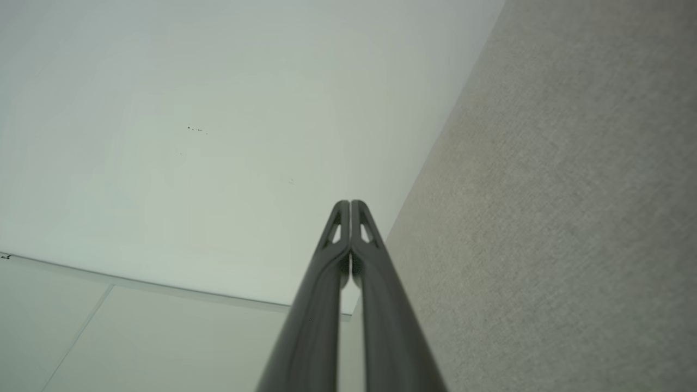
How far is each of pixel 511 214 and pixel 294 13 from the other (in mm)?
503

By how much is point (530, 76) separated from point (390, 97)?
37.0 cm

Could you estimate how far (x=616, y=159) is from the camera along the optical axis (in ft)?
0.47

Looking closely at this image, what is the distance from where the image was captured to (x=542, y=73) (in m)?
0.21

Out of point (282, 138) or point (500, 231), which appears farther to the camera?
point (282, 138)

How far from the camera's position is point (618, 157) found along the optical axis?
0.467 ft

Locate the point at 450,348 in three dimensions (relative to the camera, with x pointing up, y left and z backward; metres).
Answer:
(-0.149, -0.099, -0.251)

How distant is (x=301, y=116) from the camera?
1.853 ft

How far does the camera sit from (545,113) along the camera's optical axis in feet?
0.65

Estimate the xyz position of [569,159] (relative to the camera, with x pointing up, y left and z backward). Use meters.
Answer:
(0.022, -0.147, -0.172)

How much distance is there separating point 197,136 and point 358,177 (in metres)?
0.37

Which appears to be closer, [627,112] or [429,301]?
[627,112]

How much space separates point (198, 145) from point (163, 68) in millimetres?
161

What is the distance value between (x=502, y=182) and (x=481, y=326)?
12.3 cm

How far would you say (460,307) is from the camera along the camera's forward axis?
248 millimetres

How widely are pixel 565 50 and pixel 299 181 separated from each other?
0.53 meters

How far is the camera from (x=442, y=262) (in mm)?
297

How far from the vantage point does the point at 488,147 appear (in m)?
0.26

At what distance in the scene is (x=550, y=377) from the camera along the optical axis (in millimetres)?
155

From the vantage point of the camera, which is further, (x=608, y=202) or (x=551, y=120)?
(x=551, y=120)

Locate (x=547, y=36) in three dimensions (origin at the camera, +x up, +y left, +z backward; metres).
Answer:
(0.131, -0.168, -0.215)

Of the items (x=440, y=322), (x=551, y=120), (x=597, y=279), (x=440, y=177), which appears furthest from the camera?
(x=440, y=177)

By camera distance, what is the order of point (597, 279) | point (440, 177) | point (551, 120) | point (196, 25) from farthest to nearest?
point (196, 25) > point (440, 177) > point (551, 120) > point (597, 279)
